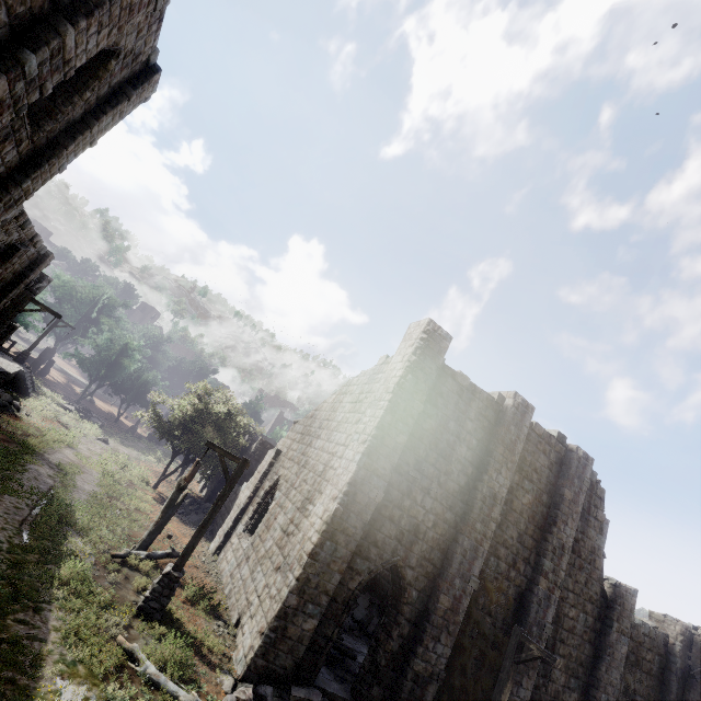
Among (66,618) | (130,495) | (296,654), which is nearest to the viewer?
(66,618)

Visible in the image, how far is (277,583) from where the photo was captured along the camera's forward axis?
10.7m

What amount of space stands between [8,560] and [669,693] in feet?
86.5

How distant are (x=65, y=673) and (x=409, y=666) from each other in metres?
9.45

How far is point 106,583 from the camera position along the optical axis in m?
10.3

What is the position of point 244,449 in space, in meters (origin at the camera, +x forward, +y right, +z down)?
(28.17, -8.50, 7.97)

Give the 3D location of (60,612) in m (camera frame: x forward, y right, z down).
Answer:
(8.08, -6.68, 6.05)

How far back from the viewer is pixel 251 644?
9.84 m

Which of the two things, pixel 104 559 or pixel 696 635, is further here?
pixel 696 635

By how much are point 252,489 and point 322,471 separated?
6946mm

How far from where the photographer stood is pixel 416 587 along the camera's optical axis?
12.0 m

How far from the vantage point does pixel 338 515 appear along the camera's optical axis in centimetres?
1077

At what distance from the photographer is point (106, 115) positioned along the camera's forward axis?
10.9 m

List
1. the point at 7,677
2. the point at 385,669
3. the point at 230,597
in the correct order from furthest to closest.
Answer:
the point at 230,597, the point at 385,669, the point at 7,677

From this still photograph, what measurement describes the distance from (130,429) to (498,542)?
126 feet

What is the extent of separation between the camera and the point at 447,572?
479 inches

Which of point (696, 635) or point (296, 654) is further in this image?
point (696, 635)

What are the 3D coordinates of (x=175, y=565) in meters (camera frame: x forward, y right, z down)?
(10.24, -5.11, 6.29)

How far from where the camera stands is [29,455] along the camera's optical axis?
652 inches

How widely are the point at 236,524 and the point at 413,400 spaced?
40.3ft

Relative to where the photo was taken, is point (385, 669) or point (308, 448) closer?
point (385, 669)

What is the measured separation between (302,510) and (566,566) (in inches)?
457

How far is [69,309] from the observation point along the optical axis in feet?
151
